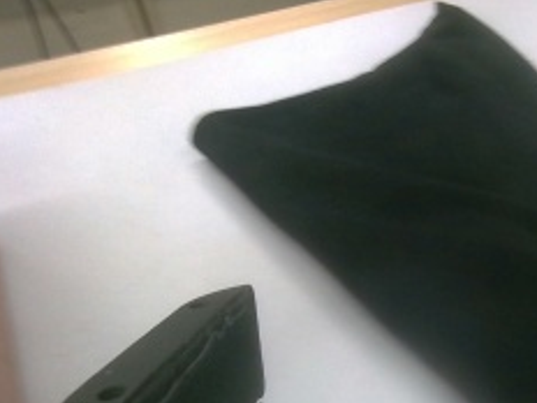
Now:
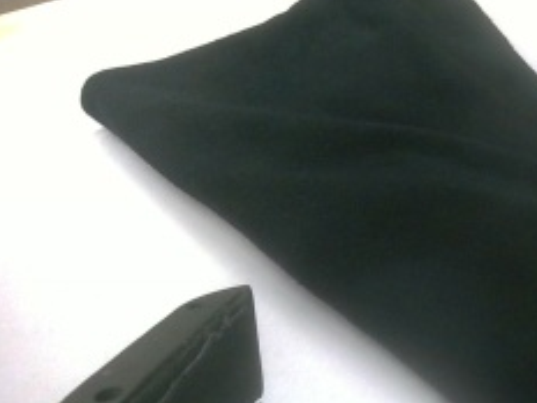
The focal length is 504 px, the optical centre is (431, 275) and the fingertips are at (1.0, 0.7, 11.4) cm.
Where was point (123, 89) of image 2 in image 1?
[230, 129]
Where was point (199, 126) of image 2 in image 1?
[288, 169]
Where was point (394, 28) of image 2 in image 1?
[471, 96]
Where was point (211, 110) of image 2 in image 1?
[301, 154]
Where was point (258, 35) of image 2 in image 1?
[349, 90]
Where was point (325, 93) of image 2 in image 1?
[405, 148]
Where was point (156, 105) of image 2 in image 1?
[255, 146]
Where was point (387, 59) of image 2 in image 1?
[461, 121]
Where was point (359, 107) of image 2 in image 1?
[435, 163]
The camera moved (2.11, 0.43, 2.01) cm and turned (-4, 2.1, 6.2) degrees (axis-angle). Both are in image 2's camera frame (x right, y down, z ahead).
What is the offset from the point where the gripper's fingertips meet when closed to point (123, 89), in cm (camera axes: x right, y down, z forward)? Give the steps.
Same point in image 1: (230, 129)
Lens distortion: small
With the camera's turn undone = (230, 129) rotated by (4, -2.1, -6.2) degrees = (186, 112)
Parallax in x = 186 − 123 = 63 px
Pixels from centre = 186 − 431 = -245 px
Depth = (focal length × move right − pixels from centre × move ahead) ÷ parallax = (504 × 2.11 − (-245) × 2.01) ÷ 63 = (1063.44 − (-492.45)) ÷ 63 = 1555.89 ÷ 63 = 24.7 cm
Right of the camera ≈ -15.3 cm
Down from the camera ≈ -9.2 cm
Offset = (right, down, depth) − fingertips = (-15.3, -9.2, 24.7) − (1.0, 0.7, 11.4) = (-16.3, -9.9, 13.3) cm
If I closed now, would that point be between the fingertips? no
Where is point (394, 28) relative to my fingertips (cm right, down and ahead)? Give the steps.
Same point in image 1: (471, 96)
Lens distortion: small
With the camera's turn undone = (471, 96) rotated by (4, -2.1, -6.2) degrees = (431, 53)
Parallax in x = 431 − 394 = 37 px
Pixels from centre = 431 − 431 = 0 px
Depth = (focal length × move right − pixels from centre × move ahead) ÷ parallax = (504 × 2.11 − 0 × 2.01) ÷ 37 = (1063.44 − 0) ÷ 37 = 1063.44 ÷ 37 = 28.7 cm
Right of the camera = (x − centre x) × depth ÷ focal length = (394 − 431) × 28.7 ÷ 504 = -2.1 cm
Down from the camera = (y − centre y) × depth ÷ focal length = (28 − 275) × 28.7 ÷ 504 = -14.1 cm
Offset = (right, down, depth) − fingertips = (-2.1, -14.1, 28.7) − (1.0, 0.7, 11.4) = (-3.1, -14.8, 17.3) cm
If I closed now, would that point be between the fingertips? no
